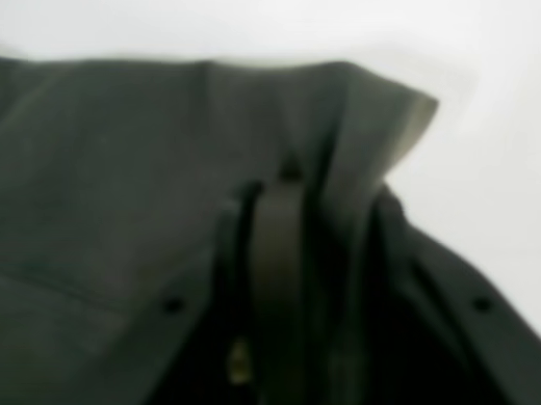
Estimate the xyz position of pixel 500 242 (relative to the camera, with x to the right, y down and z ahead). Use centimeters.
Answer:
(6.3, 1.1, 15.0)

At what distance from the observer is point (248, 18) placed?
0.178 m

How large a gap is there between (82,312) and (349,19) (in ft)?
0.350

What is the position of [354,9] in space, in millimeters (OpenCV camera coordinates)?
(25, -55, 166)

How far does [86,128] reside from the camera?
15.2cm

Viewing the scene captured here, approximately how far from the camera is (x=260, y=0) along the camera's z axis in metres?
0.177

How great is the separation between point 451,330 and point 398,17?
11.1 cm

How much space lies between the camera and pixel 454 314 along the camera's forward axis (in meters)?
0.076

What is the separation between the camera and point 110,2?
0.647ft

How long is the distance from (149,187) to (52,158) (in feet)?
0.091

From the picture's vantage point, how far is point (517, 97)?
0.492 feet

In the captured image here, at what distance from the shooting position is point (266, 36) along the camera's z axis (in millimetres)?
175

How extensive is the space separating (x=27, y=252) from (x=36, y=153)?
0.026 m

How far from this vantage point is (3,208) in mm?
152

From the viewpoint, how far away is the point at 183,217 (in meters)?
0.138

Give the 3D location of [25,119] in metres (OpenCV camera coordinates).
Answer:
(-0.062, -0.021, 0.157)

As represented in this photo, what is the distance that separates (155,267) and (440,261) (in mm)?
72
